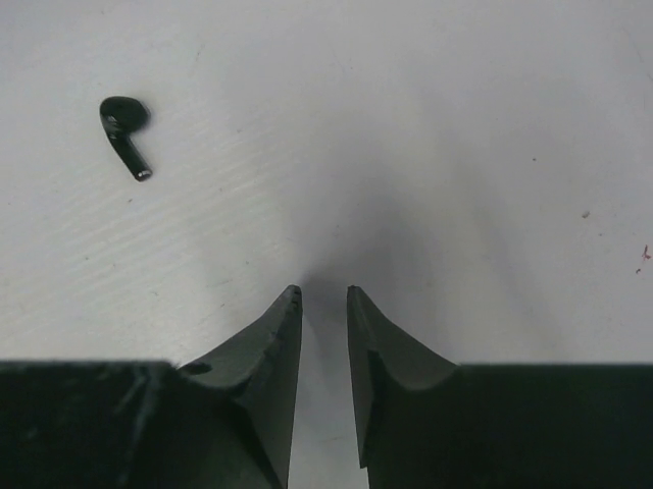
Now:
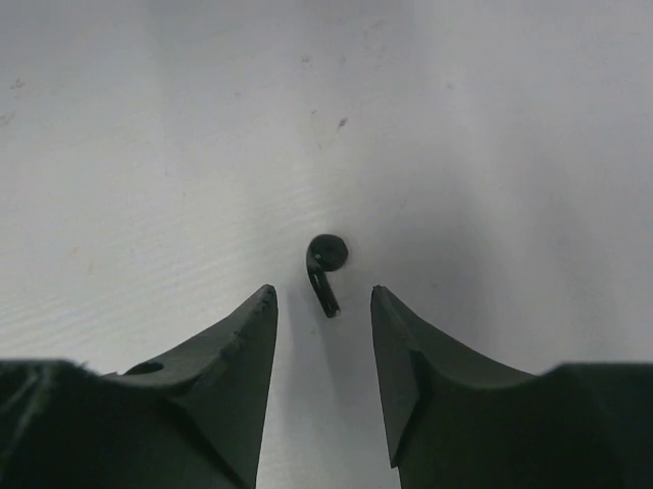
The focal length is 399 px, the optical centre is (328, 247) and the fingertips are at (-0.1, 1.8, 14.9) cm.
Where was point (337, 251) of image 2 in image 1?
[132, 109]
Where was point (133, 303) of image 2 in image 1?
out of view
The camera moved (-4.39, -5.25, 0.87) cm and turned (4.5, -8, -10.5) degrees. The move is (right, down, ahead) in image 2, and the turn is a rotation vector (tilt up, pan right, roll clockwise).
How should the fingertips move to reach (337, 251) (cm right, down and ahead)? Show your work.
Match in image 1: (132, 109)
Lens distortion: small
Without the rotation = (132, 109) rotated by (-4.5, 8, 10.5) degrees = (224, 123)
Disparity in y = 123 - 251 = -128 px
Pixels from centre = 123 - 247 = -124 px
Depth = (focal length * move down - pixels from centre * move ahead) / disparity = (399 * (-5.25) - (-124) * 0.87) / (-128) = (-2094.75 - (-107.88)) / (-128) = -1986.87 / (-128) = 15.5 cm
Right of the camera = (x - centre x) * depth / focal length = (337 - 328) * 15.5 / 399 = 0.3 cm
Down from the camera = (y - centre y) * depth / focal length = (251 - 247) * 15.5 / 399 = 0.2 cm
From the fingertips = (right, down, depth) - fingertips = (0.3, 0.2, 15.5) - (-0.1, 1.8, 14.9) = (0.4, -1.6, 0.6) cm
Between the fingers? no
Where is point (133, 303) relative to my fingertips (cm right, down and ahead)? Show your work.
Match in image 1: out of view, so can't triangulate
Estimated depth ≈ 17.1 cm
Right of the camera = (x - centre x) * depth / focal length = (133 - 328) * 17.1 / 399 = -8.4 cm
Down from the camera = (y - centre y) * depth / focal length = (303 - 247) * 17.1 / 399 = 2.4 cm
From the fingertips = (right, down, depth) - fingertips = (-8.4, 2.4, 17.1) - (-0.1, 1.8, 14.9) = (-8.3, 0.6, 2.2) cm
Between the fingers? no
